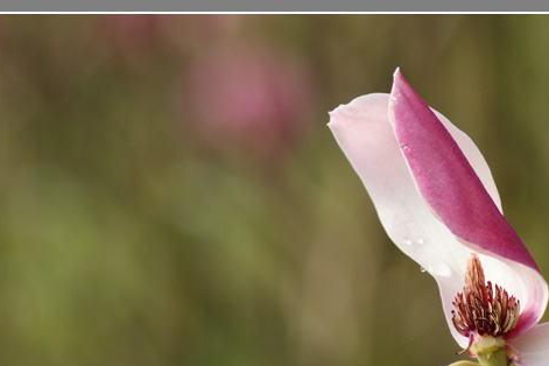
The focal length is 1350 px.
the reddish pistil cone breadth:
1.8 centimeters.
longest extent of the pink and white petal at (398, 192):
7.5 centimeters.
